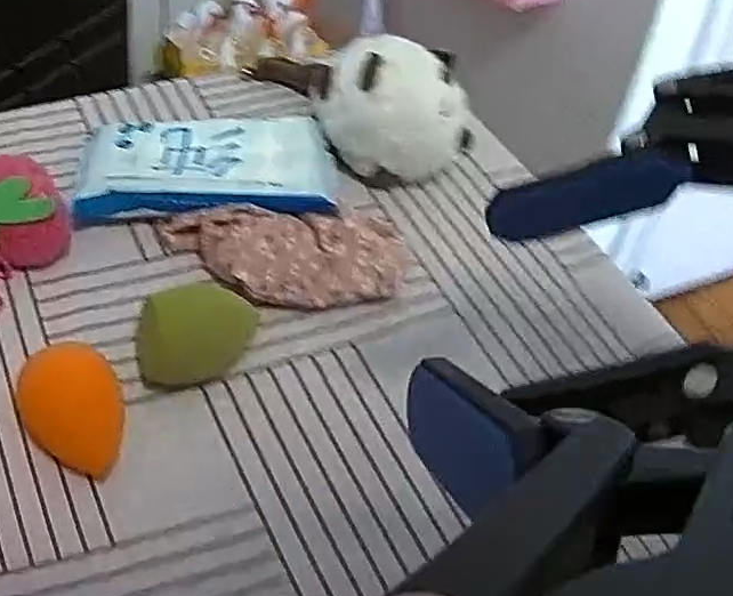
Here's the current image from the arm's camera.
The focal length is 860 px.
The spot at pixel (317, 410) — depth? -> I'd estimate 13.2 inches.
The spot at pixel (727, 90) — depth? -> I'd estimate 8.6 inches.
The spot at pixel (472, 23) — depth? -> I'd estimate 44.1 inches.
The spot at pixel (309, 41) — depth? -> I'd estimate 50.2 inches.
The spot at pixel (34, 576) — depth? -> I'd estimate 10.5 inches.
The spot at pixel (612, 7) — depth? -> I'd estimate 35.7 inches.
